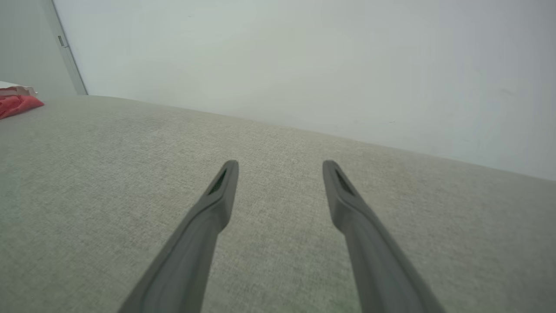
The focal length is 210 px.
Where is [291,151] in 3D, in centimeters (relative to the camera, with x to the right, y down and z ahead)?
(1.6, -0.3, 25.1)

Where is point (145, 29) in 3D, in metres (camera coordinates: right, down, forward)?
(-0.344, -0.325, 0.537)

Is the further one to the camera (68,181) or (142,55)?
(142,55)

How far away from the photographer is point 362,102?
43.6 cm

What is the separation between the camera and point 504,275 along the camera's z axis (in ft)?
0.411

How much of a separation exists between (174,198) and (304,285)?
0.393ft

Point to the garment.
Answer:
(17, 104)

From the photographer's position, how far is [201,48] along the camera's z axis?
508mm

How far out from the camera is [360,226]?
7.2 centimetres

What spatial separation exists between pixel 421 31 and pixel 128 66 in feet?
2.437

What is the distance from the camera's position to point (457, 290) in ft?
0.384

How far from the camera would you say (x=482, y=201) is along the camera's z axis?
0.190m

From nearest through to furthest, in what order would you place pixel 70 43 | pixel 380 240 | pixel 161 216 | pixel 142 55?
pixel 380 240
pixel 161 216
pixel 142 55
pixel 70 43

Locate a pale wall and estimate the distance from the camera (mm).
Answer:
(304, 57), 436 mm

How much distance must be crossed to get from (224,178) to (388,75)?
416 mm

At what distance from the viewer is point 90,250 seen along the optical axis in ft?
0.430

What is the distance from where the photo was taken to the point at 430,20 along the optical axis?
1.116 ft

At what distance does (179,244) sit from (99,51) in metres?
0.848

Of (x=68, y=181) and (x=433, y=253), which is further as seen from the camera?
(x=68, y=181)
